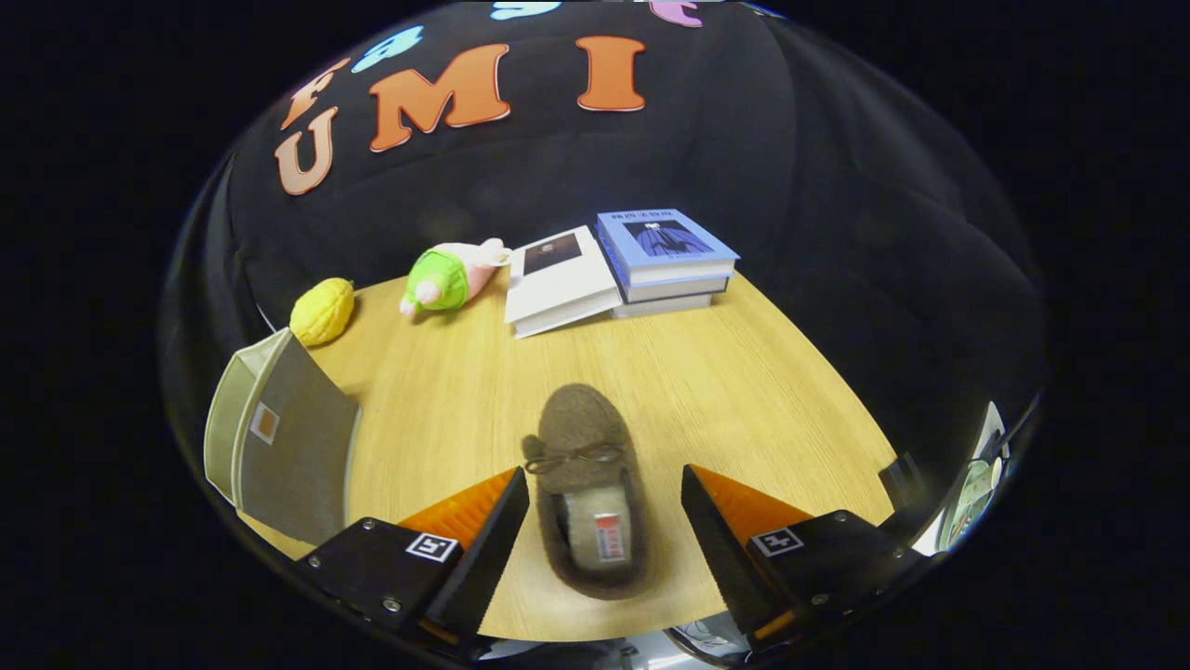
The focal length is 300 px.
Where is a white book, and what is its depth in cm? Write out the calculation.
Pixel: (561, 279)
Edge pixels: (506, 297), (608, 263)
Size in pixels = √((608 - 506)² + (297 - 263)²) = 108 px
True size ≈ 16.3 cm
Depth = focal length × true size / size in pixels = 300 × 16.3 / 108 = 45.3 cm
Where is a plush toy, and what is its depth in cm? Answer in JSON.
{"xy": [451, 276], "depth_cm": 41.5}
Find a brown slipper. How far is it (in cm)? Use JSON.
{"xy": [588, 489], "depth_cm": 19.2}
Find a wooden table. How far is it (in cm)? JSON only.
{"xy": [744, 391], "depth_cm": 32.1}
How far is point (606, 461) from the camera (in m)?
0.200
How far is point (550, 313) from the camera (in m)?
0.410
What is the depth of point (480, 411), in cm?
32.9
